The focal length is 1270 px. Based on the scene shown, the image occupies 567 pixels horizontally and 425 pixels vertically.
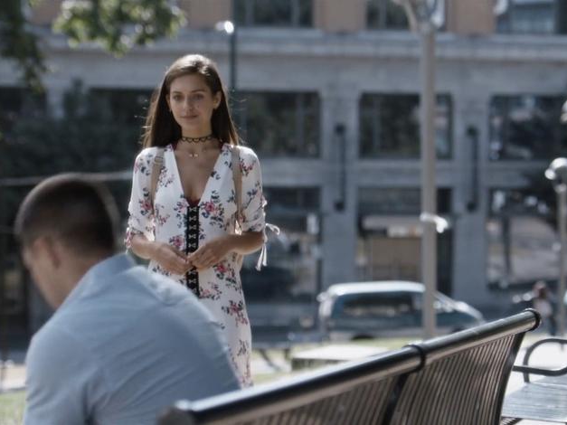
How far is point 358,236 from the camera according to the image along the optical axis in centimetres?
4445

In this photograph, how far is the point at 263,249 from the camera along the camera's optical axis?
17.0 ft

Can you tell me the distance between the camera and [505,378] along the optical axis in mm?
5217

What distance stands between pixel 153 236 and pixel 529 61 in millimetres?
41053

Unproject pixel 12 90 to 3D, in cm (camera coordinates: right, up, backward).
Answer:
(-897, 402, -4212)

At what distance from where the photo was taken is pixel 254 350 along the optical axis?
30.1m

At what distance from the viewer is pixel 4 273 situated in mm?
42182

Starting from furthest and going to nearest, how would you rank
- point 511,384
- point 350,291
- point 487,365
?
point 350,291
point 511,384
point 487,365

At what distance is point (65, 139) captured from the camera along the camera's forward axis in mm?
40824

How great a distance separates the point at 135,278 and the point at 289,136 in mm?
41732

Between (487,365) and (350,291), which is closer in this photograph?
(487,365)

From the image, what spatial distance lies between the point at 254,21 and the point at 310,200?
6.49 m

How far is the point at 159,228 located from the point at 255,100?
39.0 metres

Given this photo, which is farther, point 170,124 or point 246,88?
point 246,88

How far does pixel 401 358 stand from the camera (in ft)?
10.9

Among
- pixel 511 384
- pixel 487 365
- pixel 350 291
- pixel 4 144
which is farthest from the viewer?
pixel 4 144

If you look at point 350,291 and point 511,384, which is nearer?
point 511,384

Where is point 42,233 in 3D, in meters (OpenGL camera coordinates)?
(-0.50, -0.04, -2.66)

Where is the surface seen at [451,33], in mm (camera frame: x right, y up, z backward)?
(5903, 6300, -44590)

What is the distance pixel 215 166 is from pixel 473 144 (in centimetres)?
4067

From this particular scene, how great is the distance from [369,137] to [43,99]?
448 inches

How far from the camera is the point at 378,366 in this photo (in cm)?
309

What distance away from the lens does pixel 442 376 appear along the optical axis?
4.11 m
